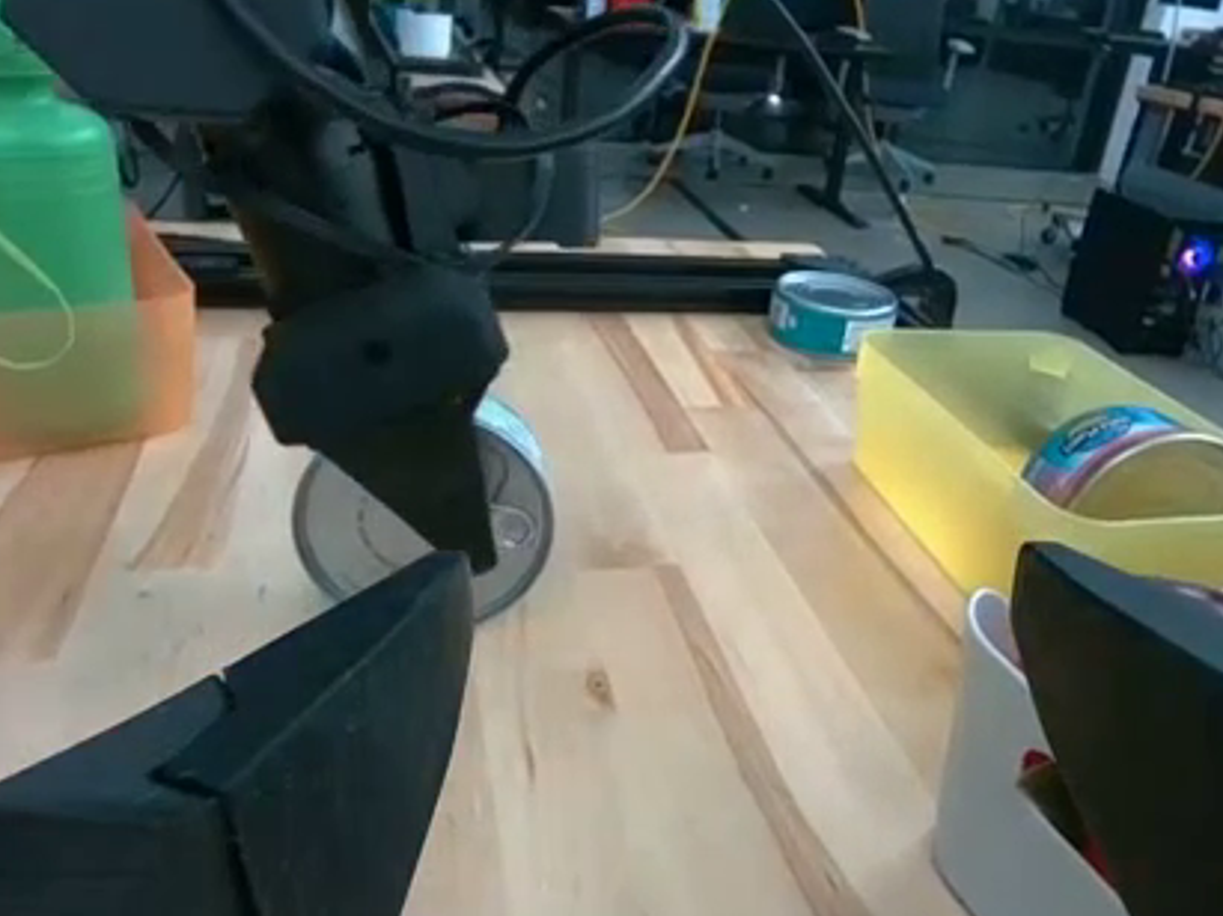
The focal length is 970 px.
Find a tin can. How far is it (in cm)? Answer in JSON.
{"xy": [834, 307], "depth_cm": 63.3}
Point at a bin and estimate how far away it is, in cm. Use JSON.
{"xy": [947, 474], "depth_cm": 40.6}
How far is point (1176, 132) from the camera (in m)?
3.504
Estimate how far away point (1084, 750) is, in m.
0.092
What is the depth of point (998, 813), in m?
0.245
